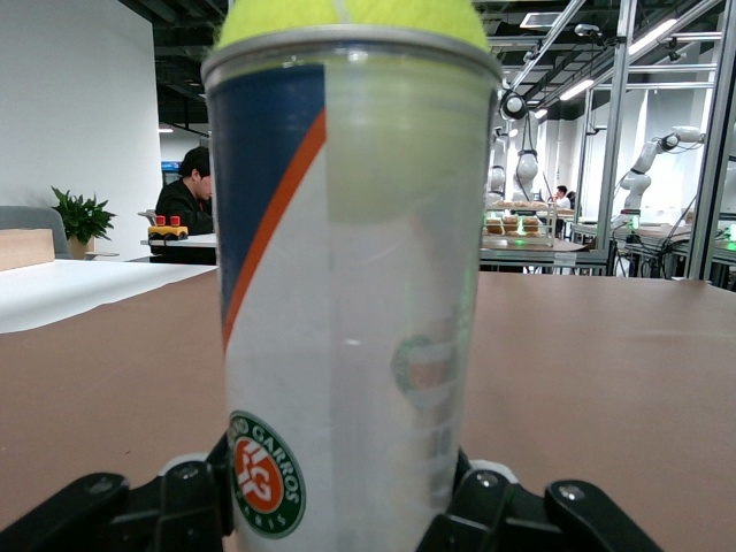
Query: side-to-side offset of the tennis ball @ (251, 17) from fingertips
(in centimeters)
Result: 1.1 centimeters left
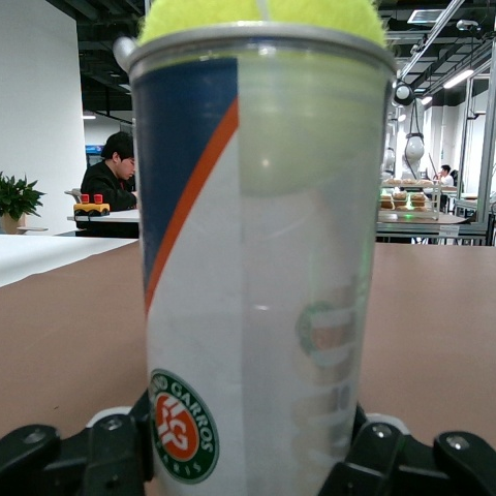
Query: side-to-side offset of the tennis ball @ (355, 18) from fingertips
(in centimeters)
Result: 2.6 centimeters right
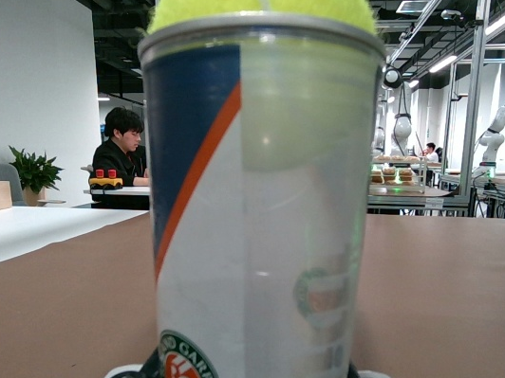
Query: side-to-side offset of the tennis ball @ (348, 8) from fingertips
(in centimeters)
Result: 2.7 centimeters right
